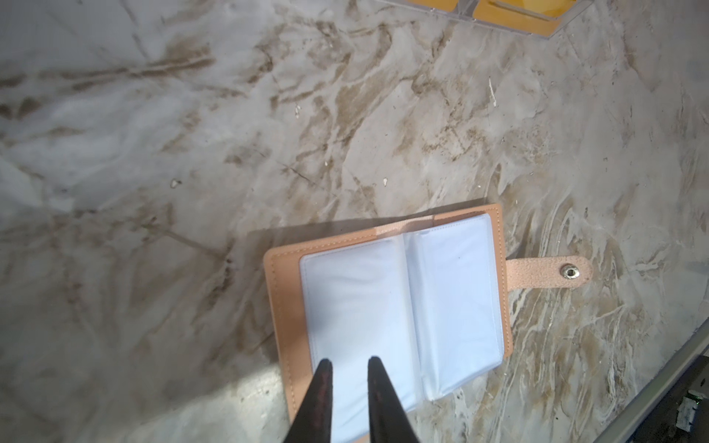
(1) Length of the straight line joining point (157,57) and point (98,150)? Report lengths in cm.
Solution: 4.1 cm.
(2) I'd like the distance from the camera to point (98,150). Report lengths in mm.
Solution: 93 mm.
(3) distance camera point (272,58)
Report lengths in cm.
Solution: 11.6 cm.
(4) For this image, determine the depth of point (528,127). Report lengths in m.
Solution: 0.187 m.
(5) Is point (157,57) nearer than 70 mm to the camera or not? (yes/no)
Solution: No.
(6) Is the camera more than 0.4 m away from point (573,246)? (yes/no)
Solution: No.
